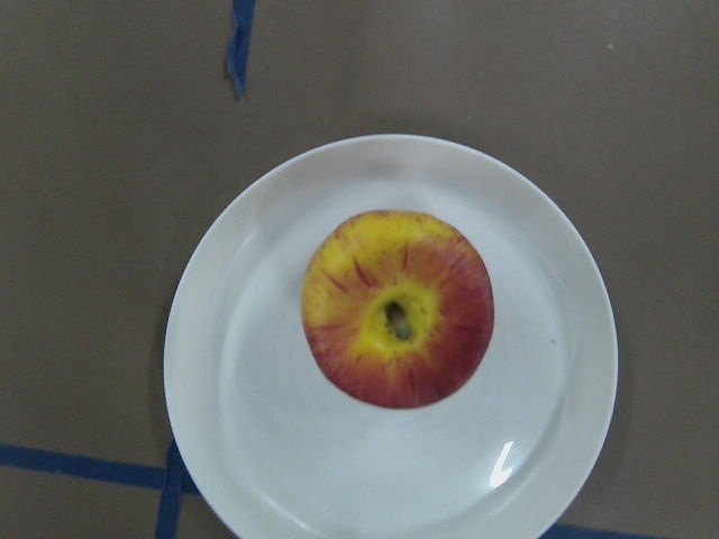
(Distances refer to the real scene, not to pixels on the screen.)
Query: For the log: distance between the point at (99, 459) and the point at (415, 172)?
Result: ~19 cm
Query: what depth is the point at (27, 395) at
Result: ~23 cm
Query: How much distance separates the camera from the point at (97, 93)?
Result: ~23 cm
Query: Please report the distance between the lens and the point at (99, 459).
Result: ~23 cm
